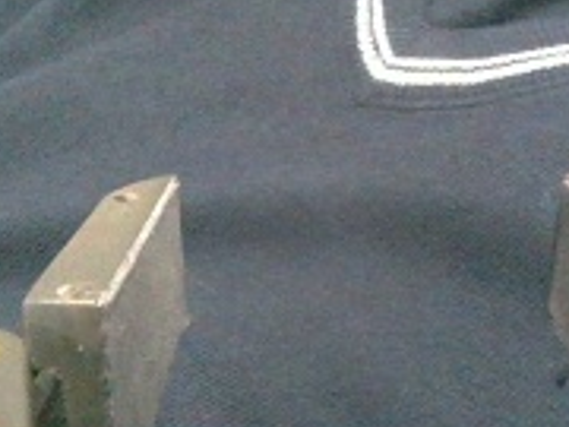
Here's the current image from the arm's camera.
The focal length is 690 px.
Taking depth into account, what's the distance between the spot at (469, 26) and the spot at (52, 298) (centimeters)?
18.3 cm
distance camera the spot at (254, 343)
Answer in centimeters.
17.9 cm
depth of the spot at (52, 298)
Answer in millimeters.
73 mm
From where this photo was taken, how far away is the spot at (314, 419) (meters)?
0.167 m
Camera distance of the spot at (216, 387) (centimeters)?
17.4 cm
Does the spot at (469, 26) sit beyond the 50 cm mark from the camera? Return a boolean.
false
